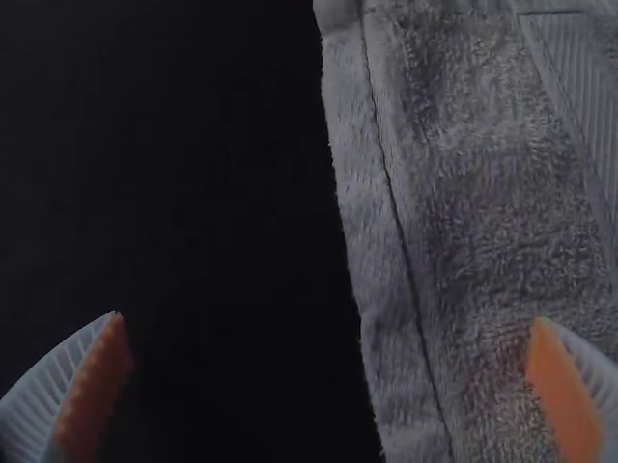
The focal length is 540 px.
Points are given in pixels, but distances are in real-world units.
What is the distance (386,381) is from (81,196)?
3.52 inches

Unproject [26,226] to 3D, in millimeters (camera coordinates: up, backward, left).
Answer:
(4, -124, 84)

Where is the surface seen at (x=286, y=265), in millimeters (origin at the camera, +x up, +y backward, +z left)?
(-6, -119, 10)

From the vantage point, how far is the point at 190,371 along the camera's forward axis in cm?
11.3

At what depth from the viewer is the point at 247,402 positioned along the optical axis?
11.1 centimetres

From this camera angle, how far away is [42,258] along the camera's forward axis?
4.77 inches

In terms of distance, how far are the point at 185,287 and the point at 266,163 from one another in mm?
35

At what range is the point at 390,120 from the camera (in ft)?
0.408

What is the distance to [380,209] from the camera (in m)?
0.120

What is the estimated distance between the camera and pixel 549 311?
11.3cm

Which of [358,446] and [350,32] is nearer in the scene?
[358,446]

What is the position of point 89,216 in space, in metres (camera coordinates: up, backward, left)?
(0.006, -0.124, 0.063)

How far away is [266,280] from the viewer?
0.388 ft

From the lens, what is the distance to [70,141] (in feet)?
0.428

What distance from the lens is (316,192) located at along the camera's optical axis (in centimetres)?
12.4

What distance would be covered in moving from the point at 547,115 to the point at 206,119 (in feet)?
0.293

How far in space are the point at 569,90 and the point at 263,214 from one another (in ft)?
0.294

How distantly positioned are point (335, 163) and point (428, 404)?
59 millimetres

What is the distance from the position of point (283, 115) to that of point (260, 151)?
0.038ft

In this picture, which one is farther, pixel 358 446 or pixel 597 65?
pixel 597 65
